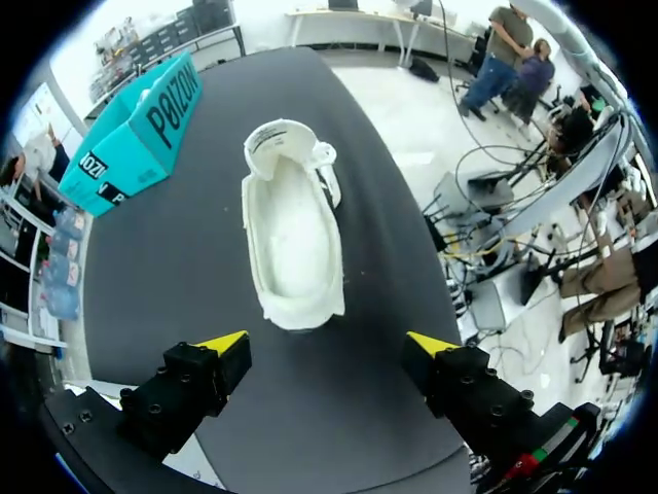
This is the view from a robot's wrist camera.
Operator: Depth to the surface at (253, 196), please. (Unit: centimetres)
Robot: around 17.5 cm
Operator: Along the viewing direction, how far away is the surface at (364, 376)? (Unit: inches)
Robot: around 8.9 in
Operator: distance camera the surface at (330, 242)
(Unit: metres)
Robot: around 0.189 m
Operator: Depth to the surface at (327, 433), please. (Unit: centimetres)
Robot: around 19.8 cm
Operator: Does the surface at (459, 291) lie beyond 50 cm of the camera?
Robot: yep
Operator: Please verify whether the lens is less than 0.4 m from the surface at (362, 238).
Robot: yep
